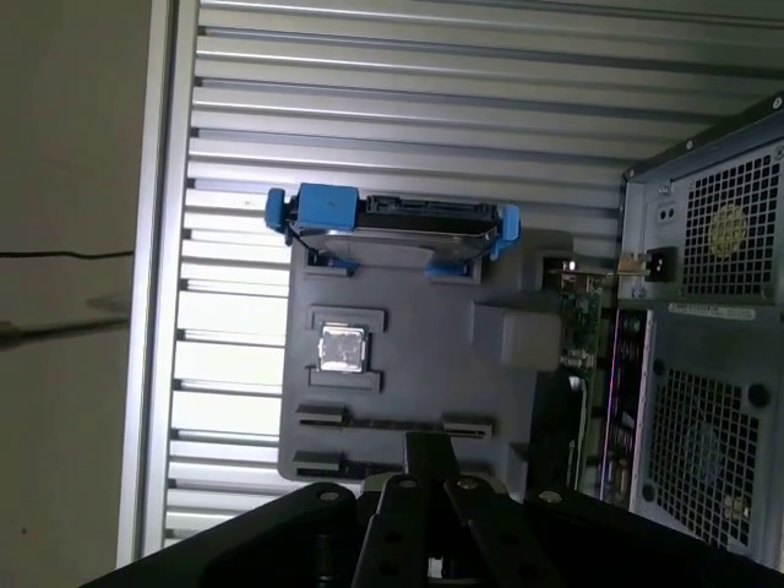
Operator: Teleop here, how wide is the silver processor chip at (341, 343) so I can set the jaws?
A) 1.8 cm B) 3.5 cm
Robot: B
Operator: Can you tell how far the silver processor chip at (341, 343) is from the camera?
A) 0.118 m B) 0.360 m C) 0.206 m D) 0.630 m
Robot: B
